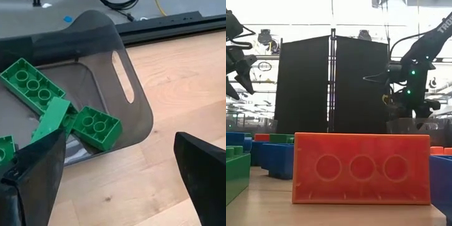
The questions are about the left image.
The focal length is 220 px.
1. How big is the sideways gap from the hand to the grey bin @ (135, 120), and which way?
Right: 2.2 cm
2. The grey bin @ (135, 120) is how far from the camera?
21.4 cm
